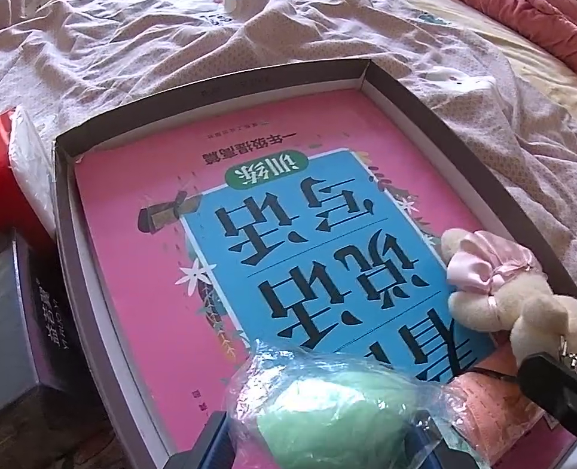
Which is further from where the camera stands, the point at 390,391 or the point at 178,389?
the point at 178,389

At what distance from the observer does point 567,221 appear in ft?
0.760

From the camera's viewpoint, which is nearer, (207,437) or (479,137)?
(207,437)

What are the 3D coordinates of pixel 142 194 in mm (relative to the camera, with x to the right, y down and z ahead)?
(-82, -26, 196)

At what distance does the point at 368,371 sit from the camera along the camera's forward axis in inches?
4.46

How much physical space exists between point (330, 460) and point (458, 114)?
28.2cm

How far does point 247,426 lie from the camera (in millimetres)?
97

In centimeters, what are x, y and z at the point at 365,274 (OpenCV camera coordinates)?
(3.9, 2.0, 18.3)

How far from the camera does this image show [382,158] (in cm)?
23.5

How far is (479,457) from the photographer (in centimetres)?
11.0

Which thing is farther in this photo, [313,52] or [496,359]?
[313,52]

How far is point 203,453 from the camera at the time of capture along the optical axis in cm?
8.5

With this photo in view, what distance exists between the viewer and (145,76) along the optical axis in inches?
9.98

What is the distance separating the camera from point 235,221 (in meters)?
0.193

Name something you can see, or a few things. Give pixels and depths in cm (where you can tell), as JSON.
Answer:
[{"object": "shallow grey box tray", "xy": [86, 288], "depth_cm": 14.4}, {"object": "pink packet", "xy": [494, 414], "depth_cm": 12.8}, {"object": "clear plastic bag", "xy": [332, 432]}]

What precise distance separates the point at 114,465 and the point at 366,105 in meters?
0.279

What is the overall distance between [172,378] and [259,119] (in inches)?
6.76

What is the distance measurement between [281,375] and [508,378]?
4.37 inches
